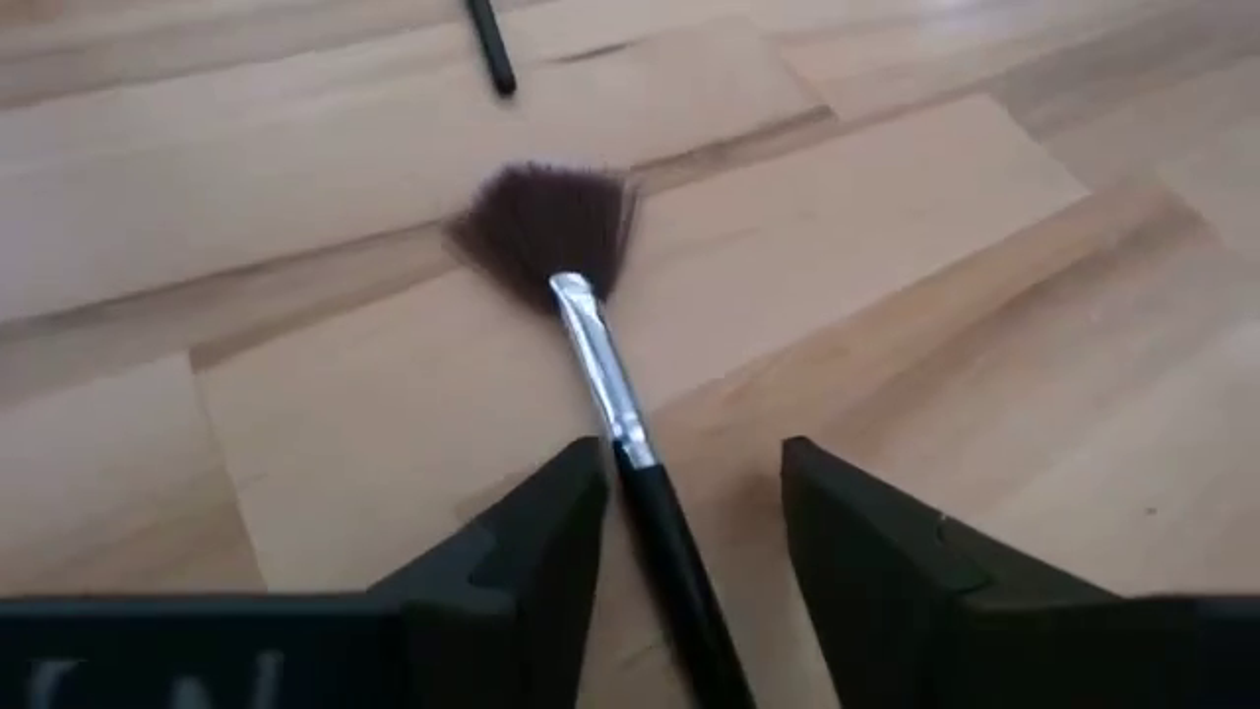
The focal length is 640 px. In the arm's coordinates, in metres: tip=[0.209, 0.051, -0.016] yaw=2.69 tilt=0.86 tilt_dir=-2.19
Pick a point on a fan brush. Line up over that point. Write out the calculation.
Fan brush: at (589, 355)
Spot straight below the gripper: (690, 475)
Gap right in the image ~ -0.019 m
Gap up in the image ~ 0.019 m
Image right, in the arm's axes = (cos(yaw), sin(yaw)) = (cos(2.69), sin(2.69)) = (-0.900, 0.436)
Image up, in the arm's axes = (-sin(yaw), cos(yaw)) = (-0.436, -0.900)
Move = gap right * image right + gap up * image up = -0.019 * (-0.900, 0.436) + 0.019 * (-0.436, -0.900) = (0.009, -0.025) m
Target = tip + move = (0.209, 0.051) + (0.009, -0.025) = (0.218, 0.026) m
Distance to move = sqrt(0.009**2 + (-0.025)**2) = 0.027 m
Lined up before the move (within 0.02 m)? 0.027 >= 0.02, so no
